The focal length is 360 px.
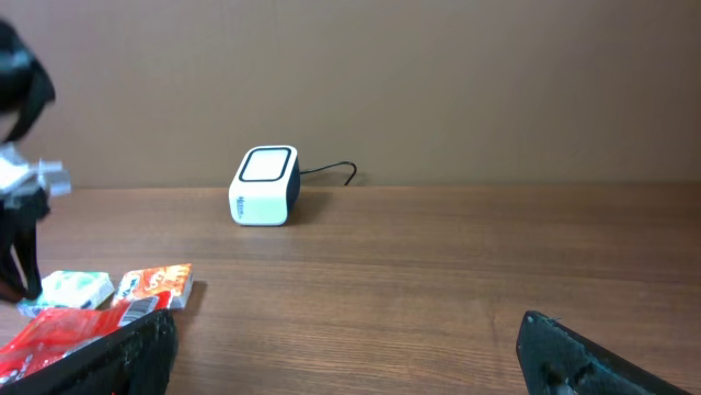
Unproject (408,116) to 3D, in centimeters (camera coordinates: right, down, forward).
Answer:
(10.1, -13.2, 59.2)

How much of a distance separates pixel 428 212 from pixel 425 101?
0.183m

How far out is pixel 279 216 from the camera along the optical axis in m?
0.521

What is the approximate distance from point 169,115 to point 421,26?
0.472m

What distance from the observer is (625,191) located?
54.3 centimetres

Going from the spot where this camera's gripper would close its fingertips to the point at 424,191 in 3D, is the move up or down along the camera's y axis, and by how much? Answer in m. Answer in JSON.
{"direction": "up", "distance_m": 0.043}

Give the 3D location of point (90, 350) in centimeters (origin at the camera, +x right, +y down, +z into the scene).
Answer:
(-5.0, 3.0, 6.8)

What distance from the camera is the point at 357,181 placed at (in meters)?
0.657

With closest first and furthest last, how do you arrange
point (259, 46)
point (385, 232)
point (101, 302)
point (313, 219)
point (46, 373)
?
1. point (46, 373)
2. point (101, 302)
3. point (385, 232)
4. point (313, 219)
5. point (259, 46)

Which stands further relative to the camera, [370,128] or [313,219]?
[370,128]

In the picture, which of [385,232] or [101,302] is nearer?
[101,302]

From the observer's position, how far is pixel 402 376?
287 mm

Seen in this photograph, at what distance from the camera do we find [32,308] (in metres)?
0.361

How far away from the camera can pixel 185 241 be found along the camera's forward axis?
1.677 ft

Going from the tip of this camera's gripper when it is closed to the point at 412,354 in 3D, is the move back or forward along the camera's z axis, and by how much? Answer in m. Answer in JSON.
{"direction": "forward", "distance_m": 0.210}

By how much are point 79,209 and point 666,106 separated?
3.242ft

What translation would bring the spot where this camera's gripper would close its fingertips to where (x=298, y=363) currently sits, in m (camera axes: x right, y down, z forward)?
(-0.042, 0.109, 0.211)

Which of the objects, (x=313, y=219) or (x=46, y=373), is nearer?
(x=46, y=373)

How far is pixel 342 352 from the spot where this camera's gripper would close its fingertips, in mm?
241

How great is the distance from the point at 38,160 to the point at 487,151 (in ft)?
2.971

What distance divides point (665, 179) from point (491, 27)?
1.242ft

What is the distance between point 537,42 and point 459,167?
0.218 metres

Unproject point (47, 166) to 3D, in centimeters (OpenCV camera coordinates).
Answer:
(-28.8, -2.9, 33.8)

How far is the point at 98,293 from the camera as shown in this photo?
385 mm

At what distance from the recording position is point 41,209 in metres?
0.293

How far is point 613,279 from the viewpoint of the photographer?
371mm

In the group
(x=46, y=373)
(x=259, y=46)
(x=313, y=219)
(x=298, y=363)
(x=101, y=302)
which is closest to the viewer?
(x=46, y=373)
